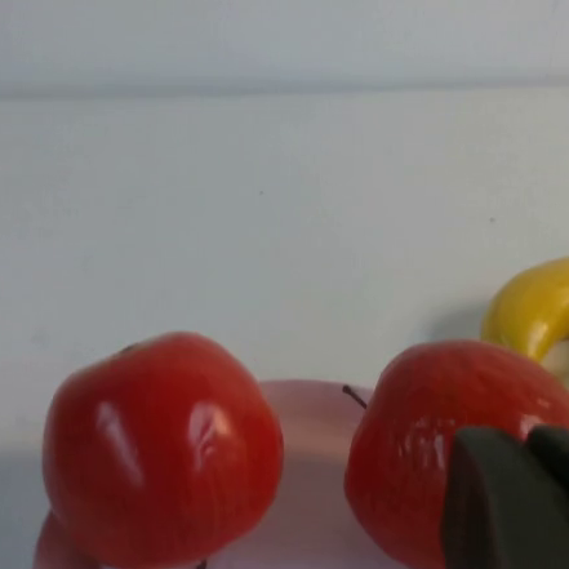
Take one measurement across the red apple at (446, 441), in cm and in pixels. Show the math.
Real size ≈ 6.9 cm
Endpoints: (359, 521), (533, 363)
Apparent size = √((533 - 359)² + (521 - 363)²) = 235 px
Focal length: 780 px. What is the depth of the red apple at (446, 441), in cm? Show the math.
Depth = focal length × real size / apparent size = 780 × 6.9 / 235 = 22.9 cm
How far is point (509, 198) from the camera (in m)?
0.507
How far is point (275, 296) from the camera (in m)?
0.420
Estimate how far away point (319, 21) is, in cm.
66.0
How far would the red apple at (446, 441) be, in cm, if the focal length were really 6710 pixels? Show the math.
Depth = focal length × real size / apparent size = 6710 × 6.9 / 235 = 197.0 cm
